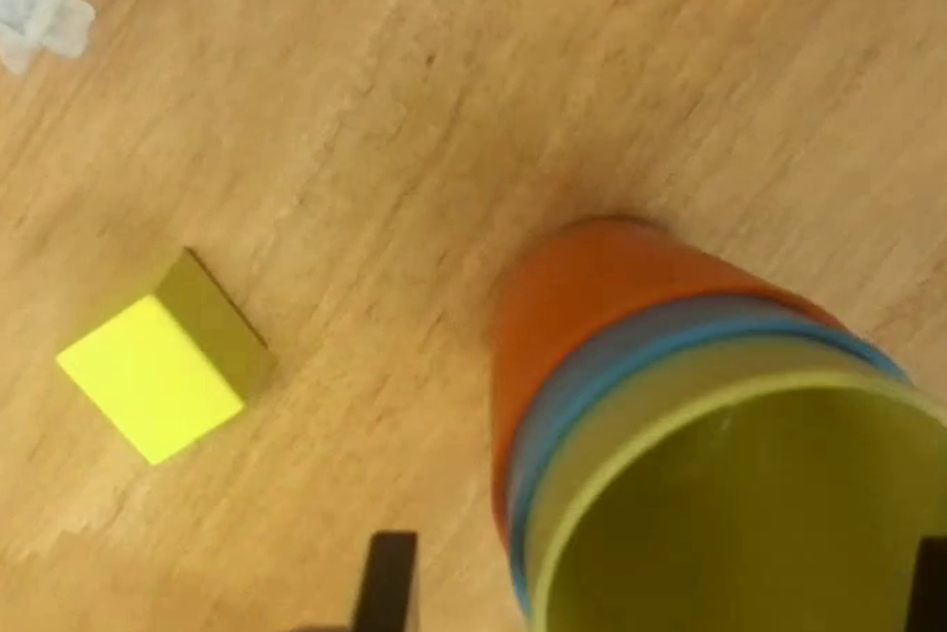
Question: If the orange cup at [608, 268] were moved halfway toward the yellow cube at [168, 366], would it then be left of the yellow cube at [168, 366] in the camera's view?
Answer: No.

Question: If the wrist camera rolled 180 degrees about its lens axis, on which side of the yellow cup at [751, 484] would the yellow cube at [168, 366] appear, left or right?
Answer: Right.

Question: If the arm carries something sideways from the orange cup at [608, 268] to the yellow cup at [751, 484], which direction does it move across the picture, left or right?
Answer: Right.

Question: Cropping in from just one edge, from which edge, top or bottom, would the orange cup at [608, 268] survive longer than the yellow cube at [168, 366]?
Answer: Bottom.

